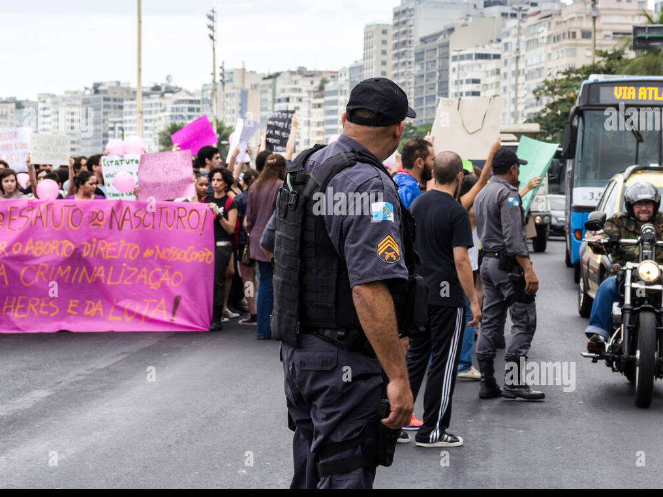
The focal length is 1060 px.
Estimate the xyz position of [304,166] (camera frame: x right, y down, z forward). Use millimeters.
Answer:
(-102, -310, 4014)

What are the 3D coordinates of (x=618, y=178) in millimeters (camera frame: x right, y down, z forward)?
(3706, -906, 13645)

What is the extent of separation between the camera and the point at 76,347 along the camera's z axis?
434 inches

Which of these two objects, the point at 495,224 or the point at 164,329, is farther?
the point at 164,329

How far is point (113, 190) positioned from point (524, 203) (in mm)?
5995

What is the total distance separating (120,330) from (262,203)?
86.4 inches

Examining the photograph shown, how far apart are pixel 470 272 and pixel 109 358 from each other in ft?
15.1

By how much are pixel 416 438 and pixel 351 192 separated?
3580 millimetres

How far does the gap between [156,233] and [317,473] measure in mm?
8726

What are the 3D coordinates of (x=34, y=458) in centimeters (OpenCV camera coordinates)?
(-182, 129, 654)

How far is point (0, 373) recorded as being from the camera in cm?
953

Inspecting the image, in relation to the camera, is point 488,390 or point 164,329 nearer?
point 488,390

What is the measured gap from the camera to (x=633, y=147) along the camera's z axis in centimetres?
1696

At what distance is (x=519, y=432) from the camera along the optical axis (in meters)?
7.41

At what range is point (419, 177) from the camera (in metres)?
8.07

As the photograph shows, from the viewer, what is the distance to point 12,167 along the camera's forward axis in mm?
17223

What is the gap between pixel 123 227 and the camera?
12.4 m

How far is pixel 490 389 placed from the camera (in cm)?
863

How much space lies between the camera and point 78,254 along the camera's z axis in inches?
483

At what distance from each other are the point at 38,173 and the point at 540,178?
9.24 metres
